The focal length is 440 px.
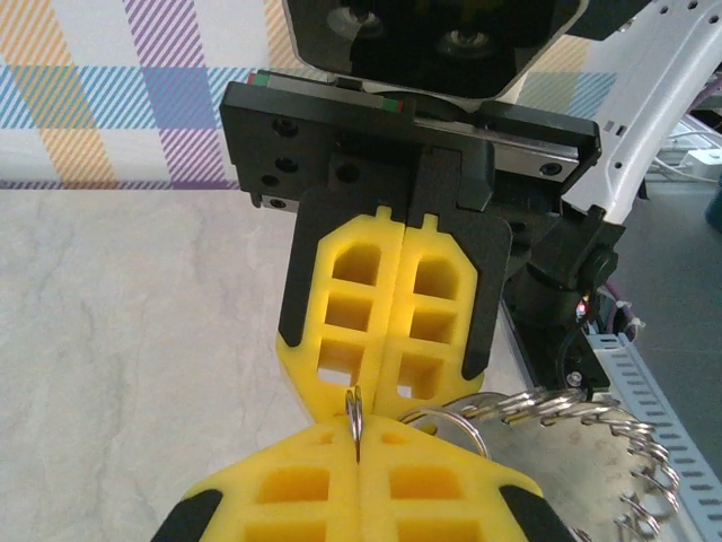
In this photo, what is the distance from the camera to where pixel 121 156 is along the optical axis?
684mm

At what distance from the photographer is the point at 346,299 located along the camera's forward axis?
104 mm

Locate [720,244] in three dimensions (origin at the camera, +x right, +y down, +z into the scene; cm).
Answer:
(48.8, -3.7, 58.5)

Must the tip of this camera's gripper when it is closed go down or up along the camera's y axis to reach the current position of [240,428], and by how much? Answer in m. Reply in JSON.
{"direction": "down", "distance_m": 0.099}

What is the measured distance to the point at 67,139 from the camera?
664 millimetres

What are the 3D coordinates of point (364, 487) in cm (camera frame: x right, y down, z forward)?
(0.1, 3.1, 6.4)

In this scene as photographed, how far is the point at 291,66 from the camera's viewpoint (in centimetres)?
60.9

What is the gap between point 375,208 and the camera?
108 mm

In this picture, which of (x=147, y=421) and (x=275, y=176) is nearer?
(x=275, y=176)

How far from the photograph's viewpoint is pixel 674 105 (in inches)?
12.93

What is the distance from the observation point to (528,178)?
0.446 feet

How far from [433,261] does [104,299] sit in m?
0.487

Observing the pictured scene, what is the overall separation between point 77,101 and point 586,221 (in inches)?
26.67

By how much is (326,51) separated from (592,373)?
0.424 metres

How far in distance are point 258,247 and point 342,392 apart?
48.4cm

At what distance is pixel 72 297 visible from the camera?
19.32 inches

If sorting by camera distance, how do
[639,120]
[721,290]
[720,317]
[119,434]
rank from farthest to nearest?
[721,290] > [720,317] > [119,434] > [639,120]

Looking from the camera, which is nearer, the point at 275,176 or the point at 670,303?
the point at 275,176

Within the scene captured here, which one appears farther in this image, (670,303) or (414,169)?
(670,303)

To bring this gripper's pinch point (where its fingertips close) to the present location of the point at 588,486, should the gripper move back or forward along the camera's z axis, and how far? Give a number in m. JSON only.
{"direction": "forward", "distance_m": 0.017}

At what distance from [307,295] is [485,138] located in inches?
2.51

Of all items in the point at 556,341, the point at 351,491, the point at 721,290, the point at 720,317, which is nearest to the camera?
the point at 351,491

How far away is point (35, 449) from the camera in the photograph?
0.360 m

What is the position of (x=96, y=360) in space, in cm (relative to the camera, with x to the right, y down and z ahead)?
(-25.1, 8.6, 42.8)

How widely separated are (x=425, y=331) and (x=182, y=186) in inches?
27.55

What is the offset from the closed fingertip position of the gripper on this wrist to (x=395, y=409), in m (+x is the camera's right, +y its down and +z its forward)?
(0.009, -0.004, 0.010)

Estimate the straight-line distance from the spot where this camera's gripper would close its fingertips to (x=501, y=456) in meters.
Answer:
0.038
